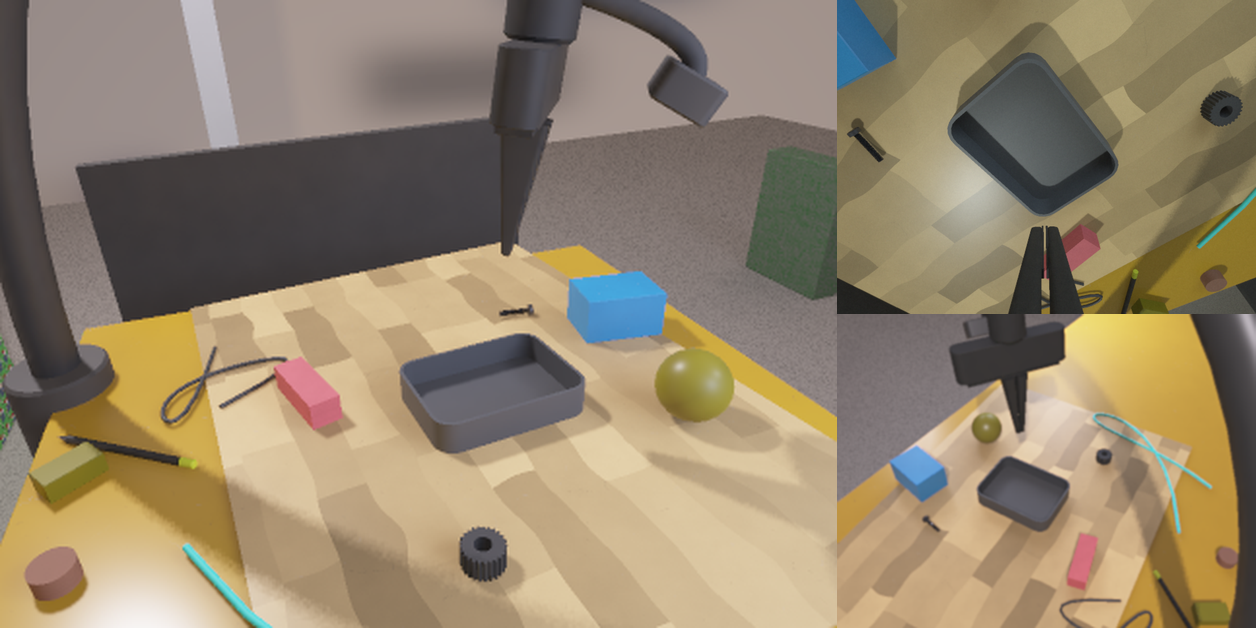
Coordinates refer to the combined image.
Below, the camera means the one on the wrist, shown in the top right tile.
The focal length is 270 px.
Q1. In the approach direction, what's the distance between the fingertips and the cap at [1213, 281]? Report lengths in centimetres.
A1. 16.0

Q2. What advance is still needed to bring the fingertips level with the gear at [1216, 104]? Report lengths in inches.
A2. 4.8

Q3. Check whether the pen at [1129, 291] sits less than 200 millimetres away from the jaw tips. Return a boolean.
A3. false

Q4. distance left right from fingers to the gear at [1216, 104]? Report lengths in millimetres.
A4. right by 150

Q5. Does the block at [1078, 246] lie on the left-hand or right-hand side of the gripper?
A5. right

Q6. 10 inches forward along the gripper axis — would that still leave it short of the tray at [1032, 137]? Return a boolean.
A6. false

